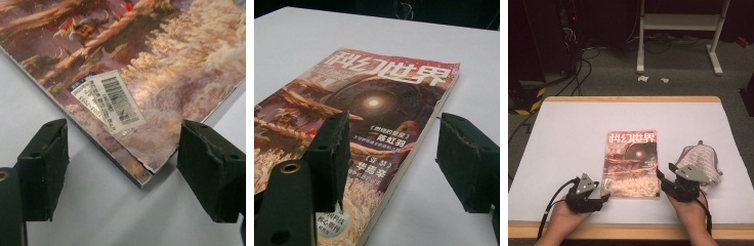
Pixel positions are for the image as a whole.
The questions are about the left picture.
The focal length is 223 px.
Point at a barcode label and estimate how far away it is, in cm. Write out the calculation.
Pixel: (109, 97)
Edge pixels: (100, 109), (129, 94)
Size in the image = √((129 − 100)² + (109 − 94)²) = 33 px
True size ≈ 1.9 cm
Distance from the camera = focal length × true size / size in the image = 223 × 1.9 / 33 = 12.8 cm
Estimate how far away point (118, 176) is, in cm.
10.6
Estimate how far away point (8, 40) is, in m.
0.15
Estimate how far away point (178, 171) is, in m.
0.11
